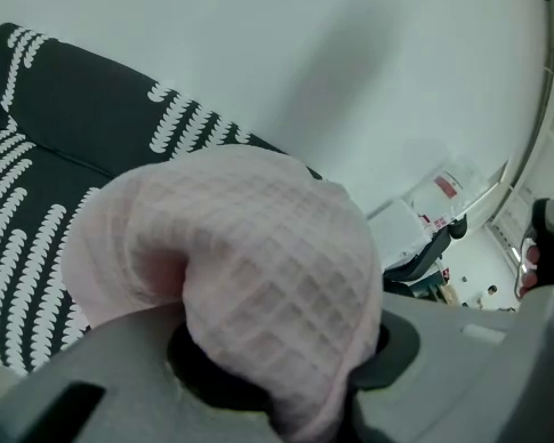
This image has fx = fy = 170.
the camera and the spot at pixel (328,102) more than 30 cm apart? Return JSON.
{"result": true}

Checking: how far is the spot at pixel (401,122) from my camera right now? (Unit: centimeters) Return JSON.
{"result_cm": 54.1}

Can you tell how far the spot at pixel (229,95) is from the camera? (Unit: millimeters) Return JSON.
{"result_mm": 409}

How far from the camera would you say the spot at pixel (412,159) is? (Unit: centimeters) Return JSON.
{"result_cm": 70.7}

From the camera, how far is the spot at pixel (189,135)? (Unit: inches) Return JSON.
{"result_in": 16.5}

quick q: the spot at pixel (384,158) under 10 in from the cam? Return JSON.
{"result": false}

